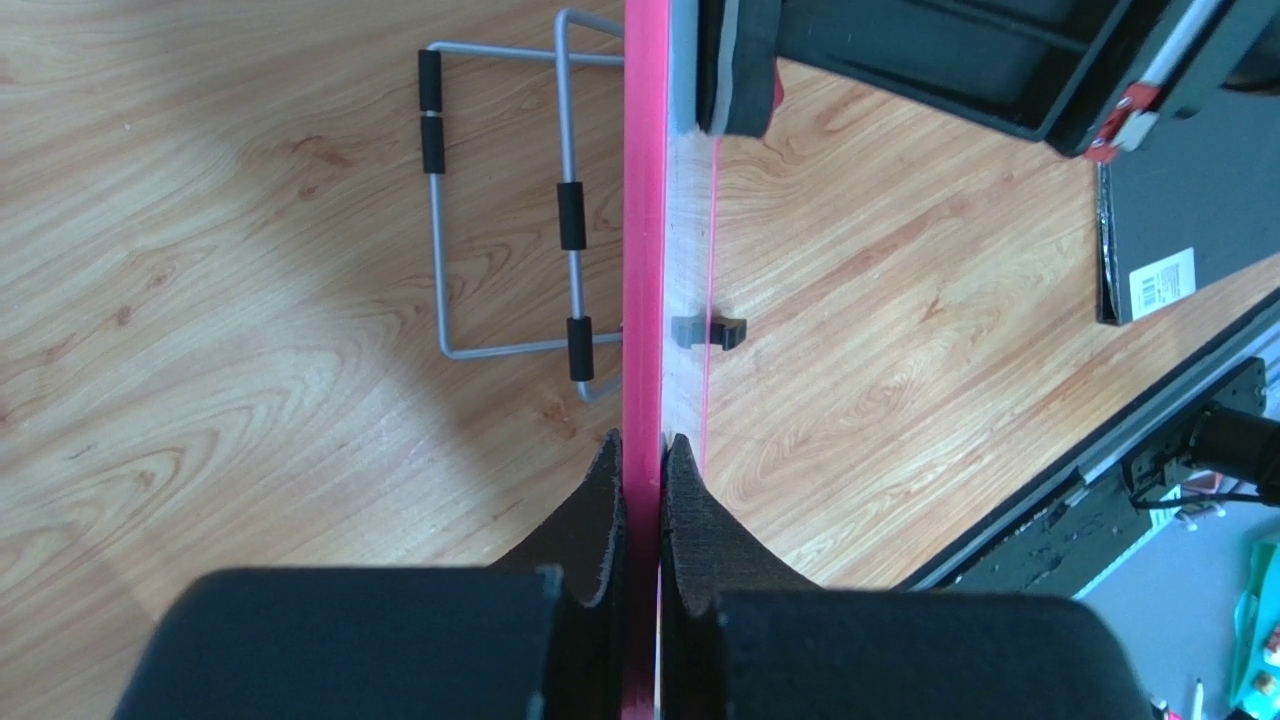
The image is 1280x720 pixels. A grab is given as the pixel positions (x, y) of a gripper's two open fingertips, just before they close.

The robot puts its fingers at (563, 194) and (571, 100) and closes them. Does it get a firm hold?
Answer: Yes

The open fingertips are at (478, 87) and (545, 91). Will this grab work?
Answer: No

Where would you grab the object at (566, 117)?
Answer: [[531, 130], [600, 151]]

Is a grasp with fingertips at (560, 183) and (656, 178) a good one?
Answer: No

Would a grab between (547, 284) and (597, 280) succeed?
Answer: Yes

